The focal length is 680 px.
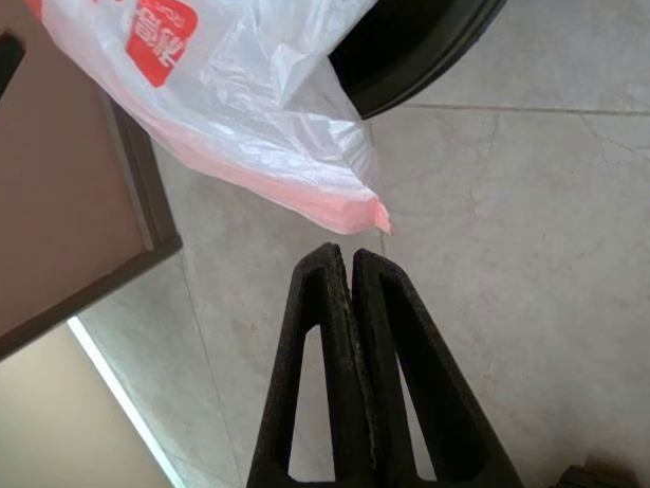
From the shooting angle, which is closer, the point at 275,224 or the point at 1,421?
the point at 275,224

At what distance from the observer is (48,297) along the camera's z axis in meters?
0.76

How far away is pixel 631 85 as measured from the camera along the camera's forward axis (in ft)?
1.52

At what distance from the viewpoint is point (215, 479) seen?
109.9 cm

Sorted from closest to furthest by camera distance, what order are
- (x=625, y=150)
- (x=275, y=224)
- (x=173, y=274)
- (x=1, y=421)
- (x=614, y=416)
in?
(x=625, y=150)
(x=614, y=416)
(x=275, y=224)
(x=173, y=274)
(x=1, y=421)

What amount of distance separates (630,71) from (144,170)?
0.54 meters

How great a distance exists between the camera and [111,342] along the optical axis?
3.605 feet

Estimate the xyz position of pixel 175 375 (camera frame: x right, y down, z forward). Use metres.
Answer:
(-0.228, 0.200, 1.015)

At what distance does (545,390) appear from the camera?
611 millimetres

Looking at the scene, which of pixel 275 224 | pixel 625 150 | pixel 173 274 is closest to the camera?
pixel 625 150

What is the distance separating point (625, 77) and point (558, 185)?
0.298ft

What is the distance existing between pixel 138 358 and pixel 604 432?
71.6cm

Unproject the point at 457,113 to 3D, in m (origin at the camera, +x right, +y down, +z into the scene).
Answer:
(0.102, -0.100, 0.547)

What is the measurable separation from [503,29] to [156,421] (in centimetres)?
87.9

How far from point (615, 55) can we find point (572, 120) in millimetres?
52

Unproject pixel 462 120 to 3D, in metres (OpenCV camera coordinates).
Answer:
(0.106, -0.095, 0.548)

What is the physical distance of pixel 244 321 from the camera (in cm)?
84.5

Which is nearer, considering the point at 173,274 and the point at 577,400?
the point at 577,400

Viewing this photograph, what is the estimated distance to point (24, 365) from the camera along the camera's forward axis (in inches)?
41.77

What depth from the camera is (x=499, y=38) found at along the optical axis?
19.82 inches

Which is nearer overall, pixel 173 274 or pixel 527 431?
pixel 527 431

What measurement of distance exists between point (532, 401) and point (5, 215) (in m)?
0.56

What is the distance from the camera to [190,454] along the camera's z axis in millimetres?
1112
